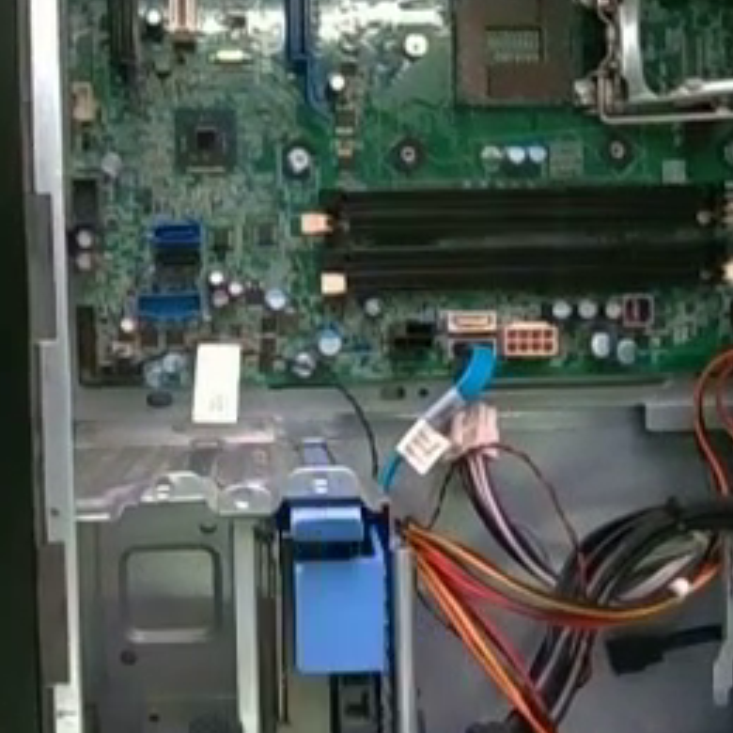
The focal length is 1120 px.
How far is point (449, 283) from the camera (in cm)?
39.1
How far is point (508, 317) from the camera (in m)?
0.394
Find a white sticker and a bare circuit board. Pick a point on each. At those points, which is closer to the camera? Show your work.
White sticker: pixel (215, 356), depth: about 34.0 cm
Bare circuit board: pixel (342, 164), depth: about 39.3 cm
Compare the depths: 34.0 < 39.3
Answer: white sticker
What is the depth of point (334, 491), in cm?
25.7
